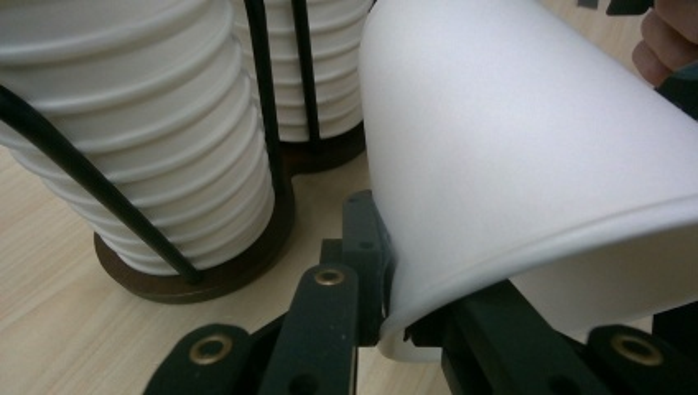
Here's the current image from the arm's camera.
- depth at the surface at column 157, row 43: 9.6 cm.
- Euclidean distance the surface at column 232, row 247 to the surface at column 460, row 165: 13.2 cm.
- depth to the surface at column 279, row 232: 19.3 cm.
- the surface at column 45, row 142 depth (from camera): 9.3 cm.
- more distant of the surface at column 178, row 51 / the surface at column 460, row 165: The surface at column 178, row 51.
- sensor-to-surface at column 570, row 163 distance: 6.1 cm.
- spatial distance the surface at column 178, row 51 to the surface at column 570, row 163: 10.3 cm.
